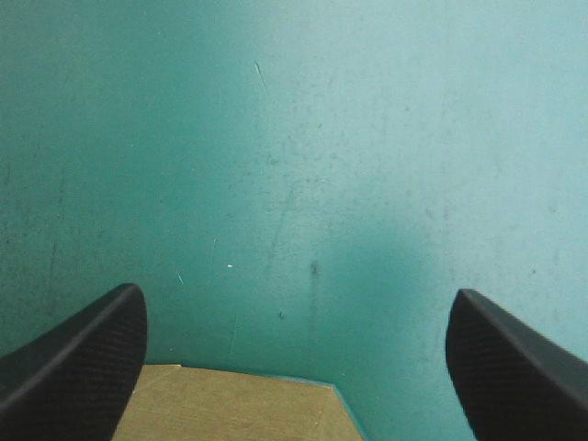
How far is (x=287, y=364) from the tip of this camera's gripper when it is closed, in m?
0.194

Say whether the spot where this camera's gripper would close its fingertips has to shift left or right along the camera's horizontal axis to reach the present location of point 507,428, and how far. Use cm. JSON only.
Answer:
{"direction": "right", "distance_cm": 4.2}

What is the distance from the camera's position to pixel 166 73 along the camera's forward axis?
1.077 feet

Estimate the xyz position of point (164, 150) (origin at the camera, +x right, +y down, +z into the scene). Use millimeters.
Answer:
(-91, -35, 325)

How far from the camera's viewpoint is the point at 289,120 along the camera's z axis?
30.9 cm

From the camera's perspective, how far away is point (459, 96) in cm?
29.0

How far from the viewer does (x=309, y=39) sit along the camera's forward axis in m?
0.310

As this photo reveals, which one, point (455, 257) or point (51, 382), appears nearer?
point (51, 382)

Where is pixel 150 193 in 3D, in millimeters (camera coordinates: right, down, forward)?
(-102, -4, 325)

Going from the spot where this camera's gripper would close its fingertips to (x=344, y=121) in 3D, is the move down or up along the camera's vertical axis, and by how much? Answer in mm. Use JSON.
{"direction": "up", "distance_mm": 84}

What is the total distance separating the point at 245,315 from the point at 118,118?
0.170 metres

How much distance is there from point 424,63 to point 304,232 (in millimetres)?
135

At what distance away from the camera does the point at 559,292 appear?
273 mm

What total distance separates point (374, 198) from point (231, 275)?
4.33 inches

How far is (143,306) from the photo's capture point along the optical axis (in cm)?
12.2

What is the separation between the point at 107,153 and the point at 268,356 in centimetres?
18.4

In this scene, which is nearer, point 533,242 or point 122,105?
point 533,242

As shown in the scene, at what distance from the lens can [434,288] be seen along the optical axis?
0.937 feet

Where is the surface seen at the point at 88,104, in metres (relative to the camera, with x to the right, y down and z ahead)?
(-0.151, -0.070, 0.339)

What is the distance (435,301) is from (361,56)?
6.53 inches

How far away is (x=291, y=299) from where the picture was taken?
30.2 centimetres

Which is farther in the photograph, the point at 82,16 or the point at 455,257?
the point at 82,16

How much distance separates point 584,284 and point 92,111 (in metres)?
0.347

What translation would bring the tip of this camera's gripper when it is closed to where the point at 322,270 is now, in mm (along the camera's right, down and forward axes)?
(18, 15, 177)

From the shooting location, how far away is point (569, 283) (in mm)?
272

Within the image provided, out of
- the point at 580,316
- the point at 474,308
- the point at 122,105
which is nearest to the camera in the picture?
the point at 474,308

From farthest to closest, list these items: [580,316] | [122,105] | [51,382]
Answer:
1. [122,105]
2. [580,316]
3. [51,382]
